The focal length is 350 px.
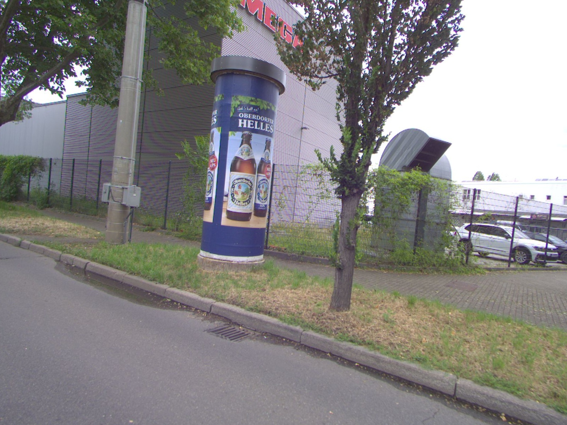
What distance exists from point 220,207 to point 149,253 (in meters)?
2.39

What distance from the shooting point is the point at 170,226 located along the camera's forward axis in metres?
14.5

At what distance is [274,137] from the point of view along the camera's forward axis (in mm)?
7730

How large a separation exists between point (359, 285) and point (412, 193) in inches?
175

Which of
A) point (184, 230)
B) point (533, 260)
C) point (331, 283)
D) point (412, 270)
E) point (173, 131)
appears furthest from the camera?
point (173, 131)

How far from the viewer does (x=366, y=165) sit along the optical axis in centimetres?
469

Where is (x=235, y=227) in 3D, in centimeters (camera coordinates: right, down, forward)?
(-95, 29, 712)

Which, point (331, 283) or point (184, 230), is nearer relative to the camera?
point (331, 283)

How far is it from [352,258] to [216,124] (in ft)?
13.5

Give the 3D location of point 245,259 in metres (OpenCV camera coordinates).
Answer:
(-0.77, 0.92, 7.22)

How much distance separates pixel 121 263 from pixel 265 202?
3117 mm

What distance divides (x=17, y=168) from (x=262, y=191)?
2041 centimetres

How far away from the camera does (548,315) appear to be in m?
6.49

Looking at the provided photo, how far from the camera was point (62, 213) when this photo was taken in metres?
17.9

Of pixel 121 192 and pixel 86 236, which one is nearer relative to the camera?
pixel 121 192

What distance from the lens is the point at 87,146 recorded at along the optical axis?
23210mm

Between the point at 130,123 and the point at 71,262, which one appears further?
the point at 130,123

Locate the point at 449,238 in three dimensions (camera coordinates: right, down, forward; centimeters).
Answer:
(528, 79, 1075)

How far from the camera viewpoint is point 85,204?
1938cm

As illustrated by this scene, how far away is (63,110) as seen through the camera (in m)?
26.4

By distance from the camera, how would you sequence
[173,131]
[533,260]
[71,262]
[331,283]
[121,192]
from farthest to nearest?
[173,131], [533,260], [121,192], [71,262], [331,283]

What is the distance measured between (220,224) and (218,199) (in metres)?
0.47

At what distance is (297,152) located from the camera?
22.0 meters
